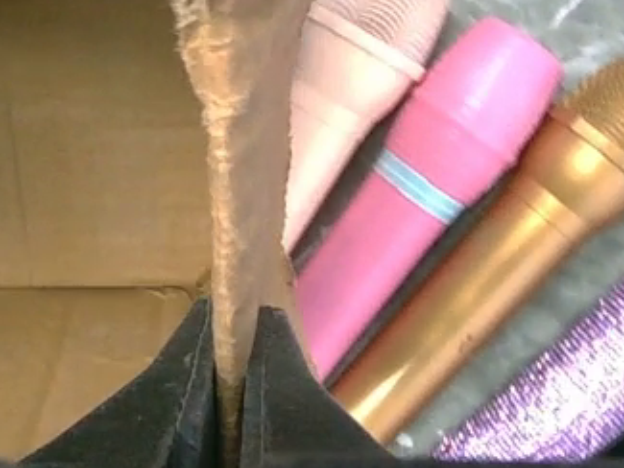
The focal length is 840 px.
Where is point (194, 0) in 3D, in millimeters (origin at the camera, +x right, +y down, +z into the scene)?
(-14, -27, 95)

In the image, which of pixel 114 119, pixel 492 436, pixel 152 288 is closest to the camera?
pixel 114 119

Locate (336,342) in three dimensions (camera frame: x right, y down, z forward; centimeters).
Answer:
(0.9, 4.1, 31.6)

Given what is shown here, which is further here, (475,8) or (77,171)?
(475,8)

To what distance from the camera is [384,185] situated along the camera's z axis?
0.306m

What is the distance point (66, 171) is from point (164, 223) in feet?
0.103

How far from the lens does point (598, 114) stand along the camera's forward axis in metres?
0.291

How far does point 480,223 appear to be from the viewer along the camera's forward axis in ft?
1.023

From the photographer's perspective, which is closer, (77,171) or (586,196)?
(77,171)

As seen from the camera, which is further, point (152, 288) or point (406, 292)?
point (406, 292)

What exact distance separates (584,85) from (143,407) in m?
0.249

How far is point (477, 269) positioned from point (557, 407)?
5.9 centimetres

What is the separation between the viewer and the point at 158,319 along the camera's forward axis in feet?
0.792

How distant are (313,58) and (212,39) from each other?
202mm

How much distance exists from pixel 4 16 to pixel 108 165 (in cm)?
4.9

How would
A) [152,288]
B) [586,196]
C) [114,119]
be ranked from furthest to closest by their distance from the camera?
[586,196] > [152,288] > [114,119]

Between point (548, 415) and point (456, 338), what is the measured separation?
44mm

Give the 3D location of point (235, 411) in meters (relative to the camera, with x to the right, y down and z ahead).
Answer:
(-0.009, 0.020, 0.094)

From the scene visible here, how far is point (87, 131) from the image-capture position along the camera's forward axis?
23.0 cm

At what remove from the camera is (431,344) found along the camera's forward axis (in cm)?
31.2

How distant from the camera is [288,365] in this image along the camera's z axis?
10.9 centimetres

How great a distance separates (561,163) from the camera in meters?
0.295

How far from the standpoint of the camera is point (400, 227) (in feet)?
1.002
